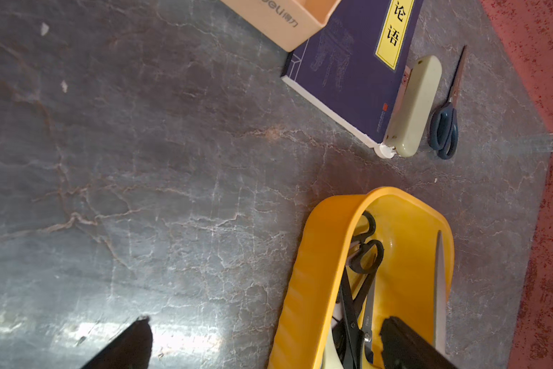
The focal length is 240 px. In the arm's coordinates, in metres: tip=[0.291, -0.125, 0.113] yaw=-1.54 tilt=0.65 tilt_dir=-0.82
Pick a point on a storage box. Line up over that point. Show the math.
Storage box: at (288, 10)
Where the gripper would land: (199, 257)
Error right in the picture ≈ 0.054 m
Error up in the picture ≈ 0.166 m
Picture right, in the arm's axes = (cos(yaw), sin(yaw)) = (cos(-1.54), sin(-1.54)) = (0.031, -1.000)
Picture up, in the arm's axes = (-sin(yaw), cos(yaw)) = (1.000, 0.031)
Move = error right × picture right + error up × picture up = 0.054 × (0.031, -1.000) + 0.166 × (1.000, 0.031) = (0.168, -0.049) m
New position = tip + move = (0.291, -0.125) + (0.168, -0.049) = (0.459, -0.174) m
Length of the move = √(0.168² + (-0.049)²) = 0.175 m
Lined up before the move (within 0.02 m)? 0.175 ≥ 0.02, so no
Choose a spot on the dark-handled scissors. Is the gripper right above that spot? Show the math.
Dark-handled scissors: at (445, 118)
Where the gripper would land: (199, 257)
Error right in the picture ≈ 0.339 m
Error up in the picture ≈ 0.136 m
Picture right, in the arm's axes = (cos(yaw), sin(yaw)) = (cos(-1.54), sin(-1.54)) = (0.031, -1.000)
Picture up, in the arm's axes = (-sin(yaw), cos(yaw)) = (1.000, 0.031)
Move = error right × picture right + error up × picture up = 0.339 × (0.031, -1.000) + 0.136 × (1.000, 0.031) = (0.147, -0.335) m
New position = tip + move = (0.291, -0.125) + (0.147, -0.335) = (0.438, -0.460) m
Length of the move = √(0.147² + (-0.335)²) = 0.366 m
Lined up (within 0.02 m)? 0.366 ≥ 0.02, so no
